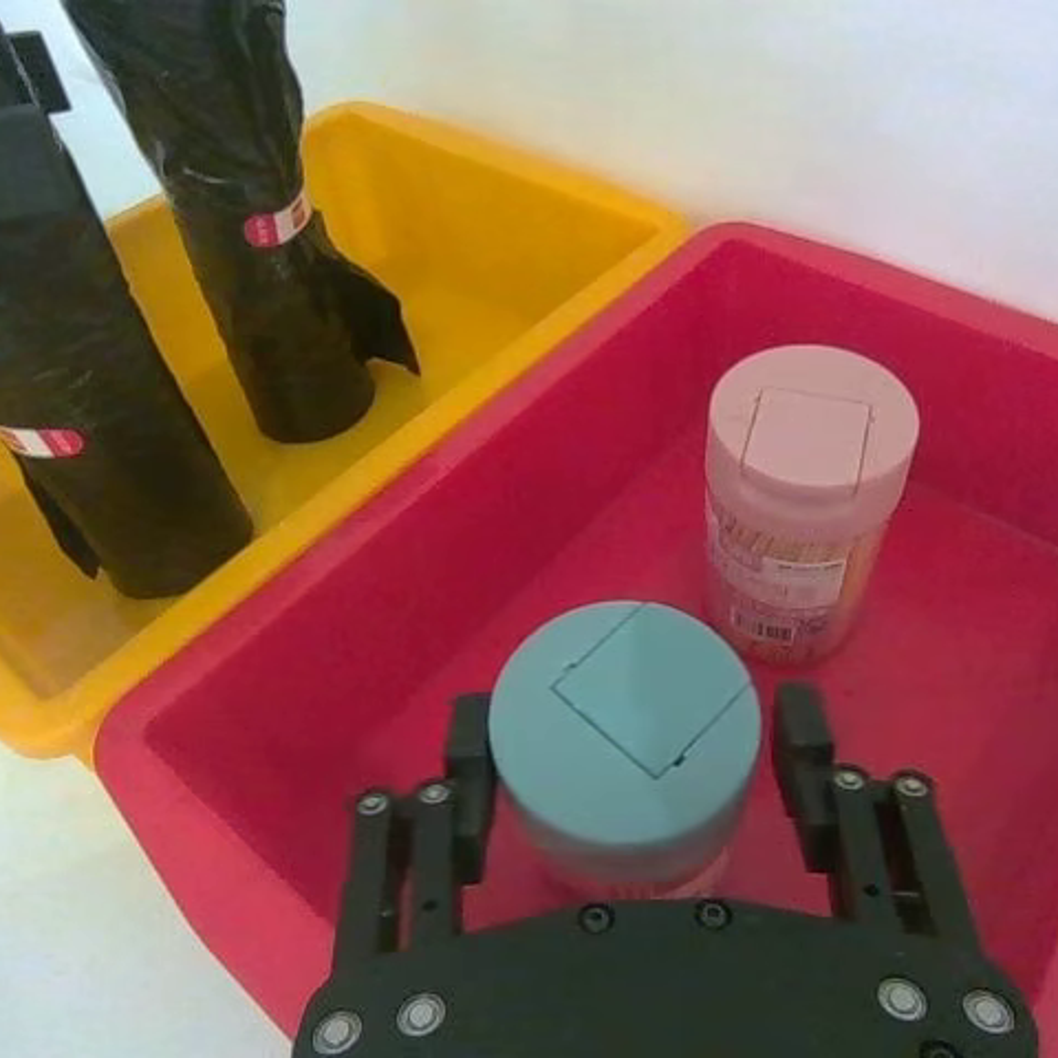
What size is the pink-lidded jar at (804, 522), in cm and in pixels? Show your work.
Real size ≈ 9.0 cm
Opposite edges: (793, 664), (820, 346)
Size in pixels = √((820 − 793)² + (664 − 346)²) = 319 px
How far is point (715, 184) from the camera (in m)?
0.294
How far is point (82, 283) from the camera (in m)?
0.204
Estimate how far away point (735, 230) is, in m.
0.282
